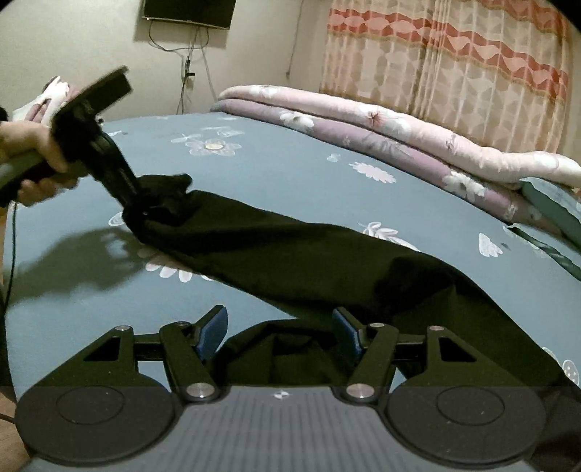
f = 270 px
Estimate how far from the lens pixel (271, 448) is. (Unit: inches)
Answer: 1.6 inches
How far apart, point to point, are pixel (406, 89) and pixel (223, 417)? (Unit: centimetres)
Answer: 242.1 centimetres
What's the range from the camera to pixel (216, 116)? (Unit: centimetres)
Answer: 117.8 centimetres
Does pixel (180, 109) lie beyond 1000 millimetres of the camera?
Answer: Yes
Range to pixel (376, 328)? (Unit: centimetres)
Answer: 9.0 centimetres
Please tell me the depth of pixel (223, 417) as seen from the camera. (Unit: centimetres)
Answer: 4.8 centimetres
